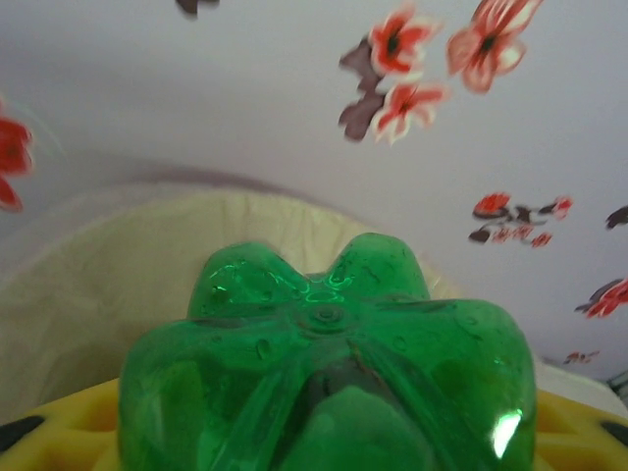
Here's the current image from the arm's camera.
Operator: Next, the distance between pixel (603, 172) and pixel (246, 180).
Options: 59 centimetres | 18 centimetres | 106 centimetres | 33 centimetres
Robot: 33 centimetres
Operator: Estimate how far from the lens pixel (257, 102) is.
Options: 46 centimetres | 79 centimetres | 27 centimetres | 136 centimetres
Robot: 27 centimetres
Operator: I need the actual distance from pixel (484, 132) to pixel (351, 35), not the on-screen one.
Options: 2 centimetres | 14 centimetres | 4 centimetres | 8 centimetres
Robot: 14 centimetres
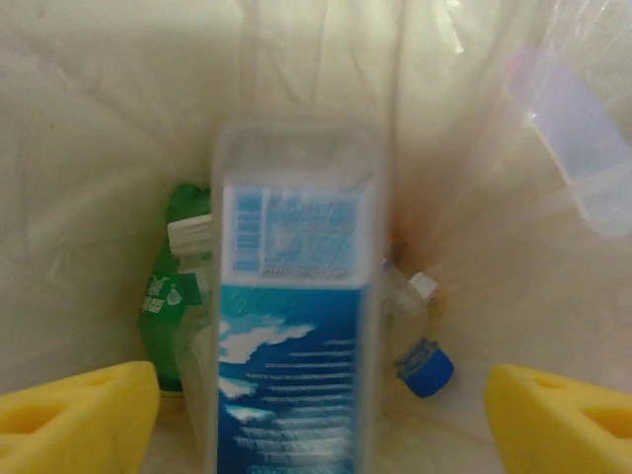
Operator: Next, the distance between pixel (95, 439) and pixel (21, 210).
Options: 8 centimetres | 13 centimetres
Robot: 13 centimetres
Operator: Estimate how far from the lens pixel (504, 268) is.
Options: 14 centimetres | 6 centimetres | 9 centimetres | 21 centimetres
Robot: 21 centimetres
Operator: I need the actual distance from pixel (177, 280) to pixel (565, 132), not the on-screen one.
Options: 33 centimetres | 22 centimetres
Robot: 22 centimetres
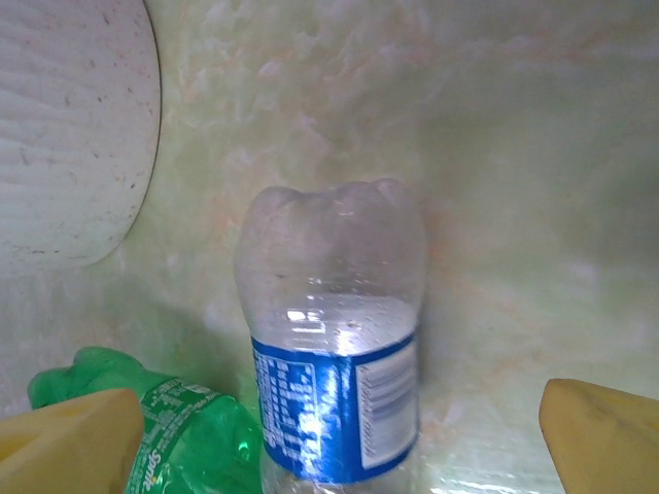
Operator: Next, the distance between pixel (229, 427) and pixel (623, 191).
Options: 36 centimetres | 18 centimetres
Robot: 18 centimetres
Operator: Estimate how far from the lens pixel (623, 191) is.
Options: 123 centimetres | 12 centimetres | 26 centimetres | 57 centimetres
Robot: 12 centimetres
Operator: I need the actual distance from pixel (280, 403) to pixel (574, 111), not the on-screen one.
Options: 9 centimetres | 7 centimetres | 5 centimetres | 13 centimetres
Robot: 13 centimetres
